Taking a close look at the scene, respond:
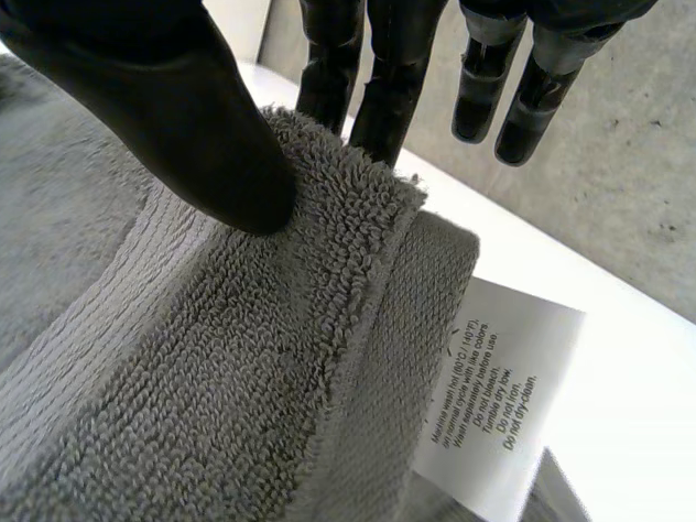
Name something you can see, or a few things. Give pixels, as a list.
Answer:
- white label (490, 381)

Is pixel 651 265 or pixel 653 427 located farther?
pixel 651 265

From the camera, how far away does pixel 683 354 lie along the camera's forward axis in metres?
0.424

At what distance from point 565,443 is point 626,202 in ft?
1.121

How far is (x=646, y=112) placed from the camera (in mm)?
482

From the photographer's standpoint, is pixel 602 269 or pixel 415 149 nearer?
pixel 602 269

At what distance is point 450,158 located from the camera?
0.650 metres

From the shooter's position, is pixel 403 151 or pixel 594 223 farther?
pixel 403 151

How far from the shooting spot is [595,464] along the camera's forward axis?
0.286m

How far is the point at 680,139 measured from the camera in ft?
1.532

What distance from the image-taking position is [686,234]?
0.477m

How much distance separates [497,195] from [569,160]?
10.3 centimetres

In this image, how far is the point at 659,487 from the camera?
285 mm

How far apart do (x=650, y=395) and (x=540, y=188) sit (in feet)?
0.977

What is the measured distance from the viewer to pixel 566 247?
558mm

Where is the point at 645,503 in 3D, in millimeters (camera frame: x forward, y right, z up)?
(271, 185, -151)

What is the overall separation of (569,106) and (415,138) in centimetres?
22.6

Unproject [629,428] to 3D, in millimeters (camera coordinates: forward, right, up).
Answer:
(321, 208, -124)
